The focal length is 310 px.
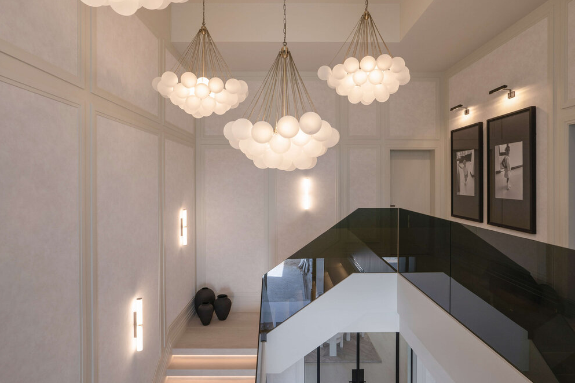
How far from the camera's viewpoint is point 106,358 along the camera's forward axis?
8.52ft

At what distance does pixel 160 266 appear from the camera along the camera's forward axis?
3.74m

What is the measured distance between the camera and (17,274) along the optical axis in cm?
172

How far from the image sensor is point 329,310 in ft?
12.9

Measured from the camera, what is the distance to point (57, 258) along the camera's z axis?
2.02 m

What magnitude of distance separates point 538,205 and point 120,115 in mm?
4317

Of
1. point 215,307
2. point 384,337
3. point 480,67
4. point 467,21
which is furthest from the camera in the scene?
point 384,337

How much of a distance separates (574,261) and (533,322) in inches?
19.9

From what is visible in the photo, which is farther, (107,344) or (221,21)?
(221,21)

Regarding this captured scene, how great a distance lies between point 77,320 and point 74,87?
63.9 inches

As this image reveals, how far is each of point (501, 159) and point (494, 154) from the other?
0.46ft

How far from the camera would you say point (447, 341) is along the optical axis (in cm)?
264

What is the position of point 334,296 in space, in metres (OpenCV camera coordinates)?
(0.60, 1.30, 3.94)

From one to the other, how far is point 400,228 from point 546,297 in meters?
1.69

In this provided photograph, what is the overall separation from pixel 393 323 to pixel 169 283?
285 cm

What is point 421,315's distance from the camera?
311 cm

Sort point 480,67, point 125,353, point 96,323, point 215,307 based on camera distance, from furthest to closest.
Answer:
point 215,307, point 480,67, point 125,353, point 96,323

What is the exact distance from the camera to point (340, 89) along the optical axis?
96.0 inches

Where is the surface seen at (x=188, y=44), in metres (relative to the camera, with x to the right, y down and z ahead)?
(-1.37, -2.04, 4.28)

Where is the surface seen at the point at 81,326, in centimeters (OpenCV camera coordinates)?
(-144, 94, 226)

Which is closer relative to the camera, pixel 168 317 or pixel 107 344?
pixel 107 344

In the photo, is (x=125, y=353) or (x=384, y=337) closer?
(x=125, y=353)

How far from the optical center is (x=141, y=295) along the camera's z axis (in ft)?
10.7
